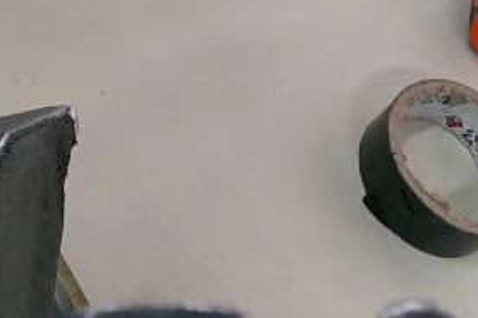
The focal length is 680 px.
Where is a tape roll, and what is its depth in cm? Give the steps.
Location: (411, 208)
Edges: (416, 84), (451, 256)
Apparent size = √((451 − 416)² + (256 − 84)²) = 176 px
Real size ≈ 5.2 cm
Depth = focal length × real size ÷ apparent size = 680 × 5.2 ÷ 176 = 20.1 cm
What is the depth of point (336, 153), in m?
0.206
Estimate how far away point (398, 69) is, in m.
0.234
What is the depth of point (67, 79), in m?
0.190
